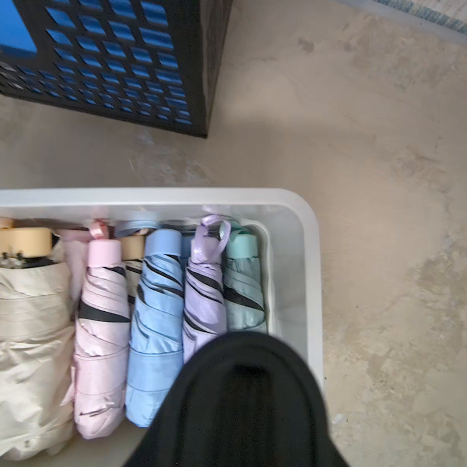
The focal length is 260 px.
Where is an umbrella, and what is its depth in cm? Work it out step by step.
Position in the image: (156, 355)
Endpoints: (132, 326), (180, 330)
Size in pixels = sqrt((180 - 132)^2 + (330 - 326)^2) = 48 px
Real size ≈ 4.4 cm
Distance = focal length * real size / size in pixels = 260 * 4.4 / 48 = 23.8 cm
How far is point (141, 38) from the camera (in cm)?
18.6
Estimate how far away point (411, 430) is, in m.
0.341
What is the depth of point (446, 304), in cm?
35.0
